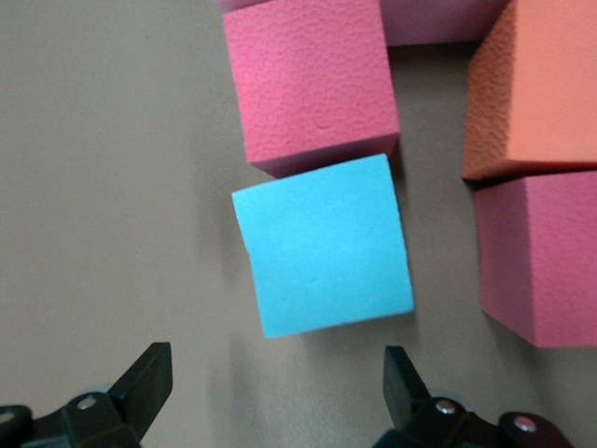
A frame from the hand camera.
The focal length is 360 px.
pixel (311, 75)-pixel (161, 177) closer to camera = pixel (311, 75)
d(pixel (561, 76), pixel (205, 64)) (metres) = 0.17
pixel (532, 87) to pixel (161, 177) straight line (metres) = 0.18
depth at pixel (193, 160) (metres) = 0.21
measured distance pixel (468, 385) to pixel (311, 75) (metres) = 0.17
